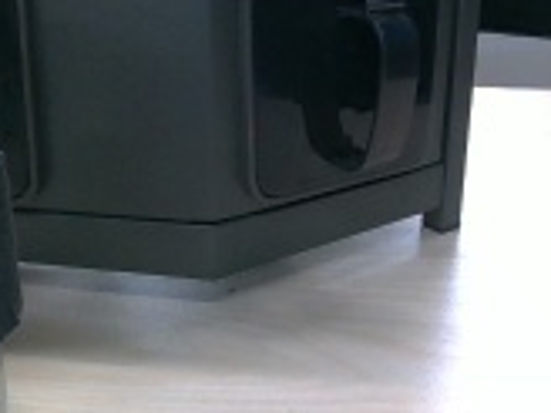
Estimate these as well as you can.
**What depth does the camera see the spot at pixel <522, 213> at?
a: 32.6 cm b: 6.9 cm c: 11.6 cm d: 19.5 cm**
a

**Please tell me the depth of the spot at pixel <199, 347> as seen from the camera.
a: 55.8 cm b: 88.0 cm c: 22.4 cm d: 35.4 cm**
c

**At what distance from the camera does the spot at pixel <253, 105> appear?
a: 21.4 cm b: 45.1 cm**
a

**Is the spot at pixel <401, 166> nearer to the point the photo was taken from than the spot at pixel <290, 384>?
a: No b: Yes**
a

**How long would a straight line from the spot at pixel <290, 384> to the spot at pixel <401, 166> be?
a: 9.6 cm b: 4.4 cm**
a

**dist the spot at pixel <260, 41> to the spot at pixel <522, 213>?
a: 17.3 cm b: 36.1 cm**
a

